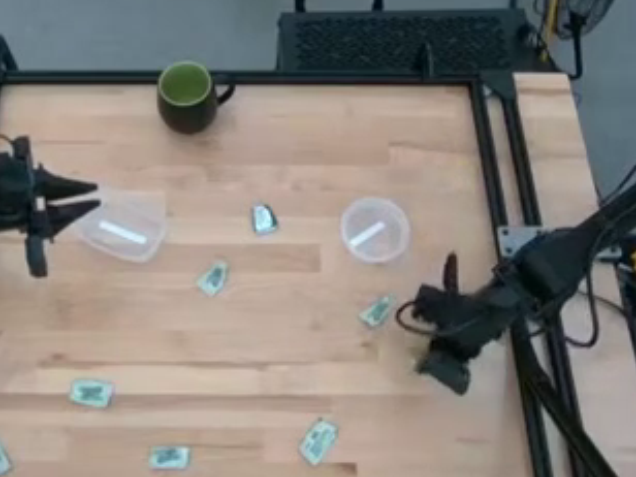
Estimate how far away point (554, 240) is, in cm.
79.7
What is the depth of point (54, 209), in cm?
80.8
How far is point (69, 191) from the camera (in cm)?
85.2
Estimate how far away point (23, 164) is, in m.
0.772
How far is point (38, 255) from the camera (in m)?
0.765
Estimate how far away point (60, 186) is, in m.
0.841
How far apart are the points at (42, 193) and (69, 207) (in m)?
0.056
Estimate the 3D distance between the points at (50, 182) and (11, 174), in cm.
7.9
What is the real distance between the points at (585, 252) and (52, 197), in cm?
66.3
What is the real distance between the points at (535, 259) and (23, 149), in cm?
65.1
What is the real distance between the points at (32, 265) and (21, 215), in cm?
6.4
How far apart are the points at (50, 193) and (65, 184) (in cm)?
2.9
